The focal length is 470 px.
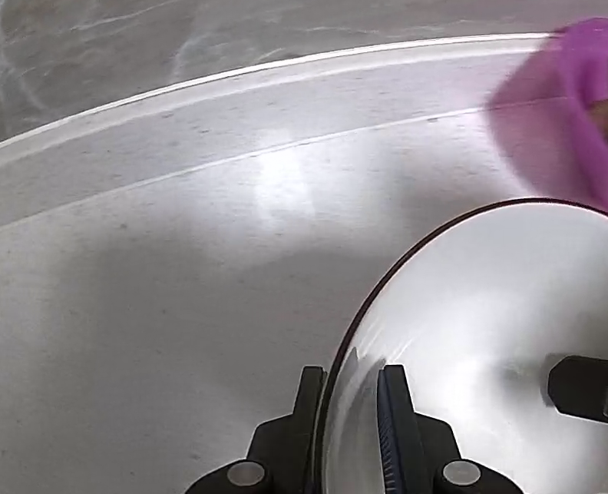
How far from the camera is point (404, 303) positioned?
0.402 ft

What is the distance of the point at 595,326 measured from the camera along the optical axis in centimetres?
13.4

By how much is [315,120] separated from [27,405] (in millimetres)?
242

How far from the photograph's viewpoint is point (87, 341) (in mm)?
248

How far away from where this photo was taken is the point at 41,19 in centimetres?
16.2

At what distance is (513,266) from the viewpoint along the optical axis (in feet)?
0.43

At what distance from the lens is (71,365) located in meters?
0.24

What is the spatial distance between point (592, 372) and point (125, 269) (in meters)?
0.24

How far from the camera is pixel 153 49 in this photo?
0.656ft

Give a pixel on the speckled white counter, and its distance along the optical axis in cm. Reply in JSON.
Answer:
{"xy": [61, 384], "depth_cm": 23.6}

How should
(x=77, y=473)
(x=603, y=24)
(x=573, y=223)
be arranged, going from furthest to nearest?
(x=603, y=24) > (x=77, y=473) > (x=573, y=223)

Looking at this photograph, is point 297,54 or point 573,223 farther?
point 297,54

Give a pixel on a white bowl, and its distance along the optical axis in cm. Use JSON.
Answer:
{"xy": [521, 307], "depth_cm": 13.8}

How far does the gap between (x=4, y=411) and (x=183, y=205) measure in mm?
170

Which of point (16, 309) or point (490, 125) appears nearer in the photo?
point (16, 309)

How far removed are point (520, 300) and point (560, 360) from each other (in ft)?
0.09

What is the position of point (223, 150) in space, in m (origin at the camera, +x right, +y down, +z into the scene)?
(-0.050, -0.059, 0.284)

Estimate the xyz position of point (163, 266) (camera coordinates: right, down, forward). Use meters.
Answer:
(-0.083, 0.011, 0.271)

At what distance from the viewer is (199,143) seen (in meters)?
0.27
